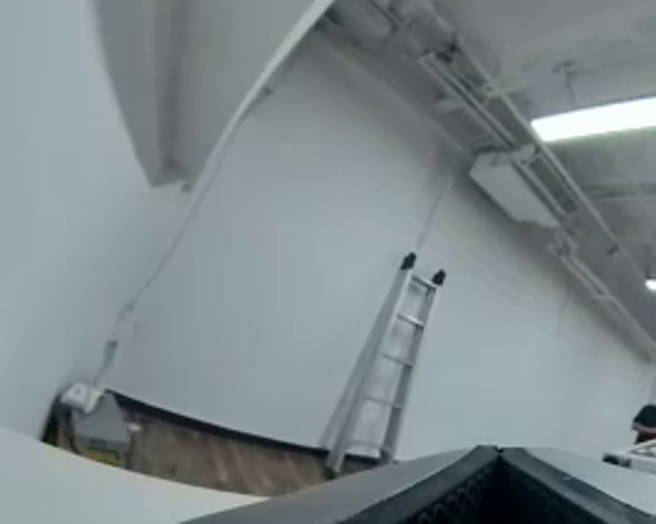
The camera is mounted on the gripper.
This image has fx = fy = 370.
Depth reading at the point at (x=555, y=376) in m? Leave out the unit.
4.51

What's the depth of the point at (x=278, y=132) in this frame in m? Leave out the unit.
3.06

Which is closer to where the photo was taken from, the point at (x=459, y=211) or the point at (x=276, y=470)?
point at (x=276, y=470)

